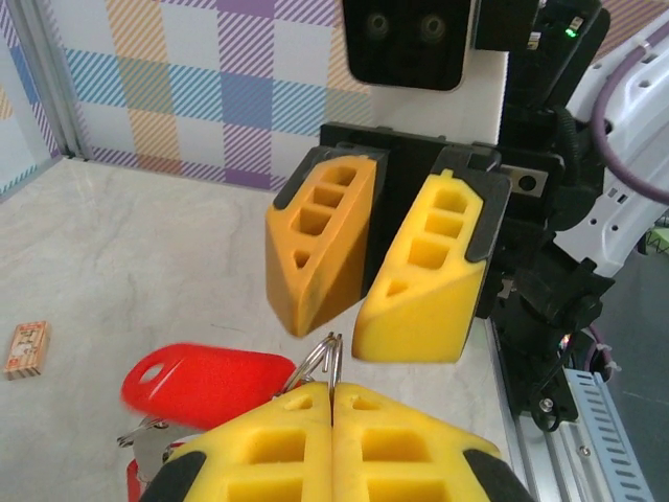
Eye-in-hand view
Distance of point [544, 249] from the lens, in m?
0.41 metres
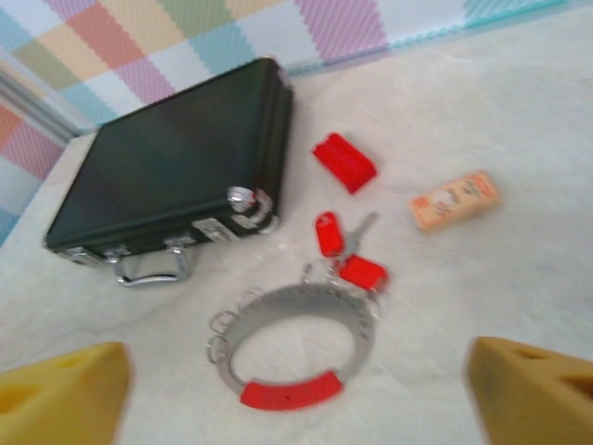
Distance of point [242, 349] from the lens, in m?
0.31 metres
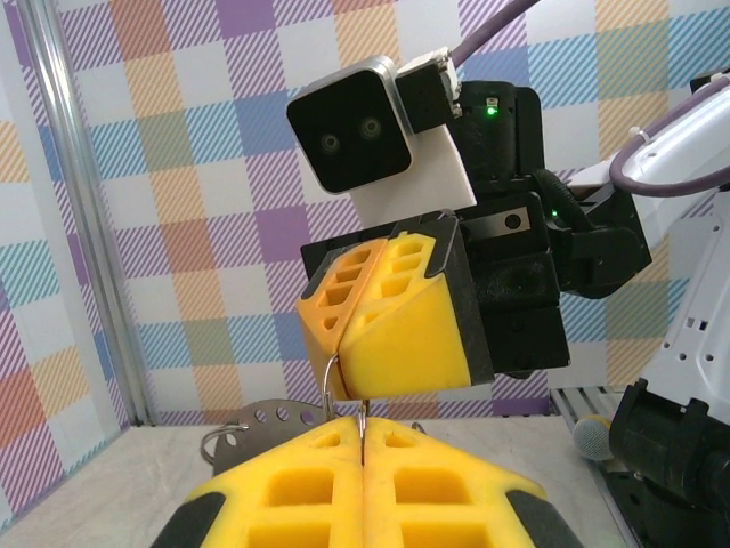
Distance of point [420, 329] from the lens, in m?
0.12 metres
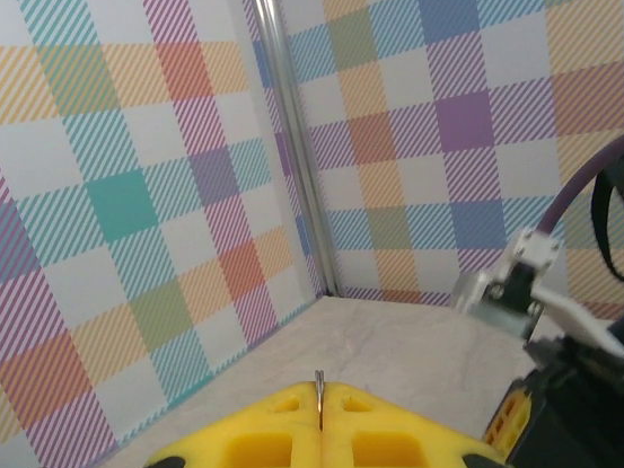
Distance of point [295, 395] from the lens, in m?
0.08 metres
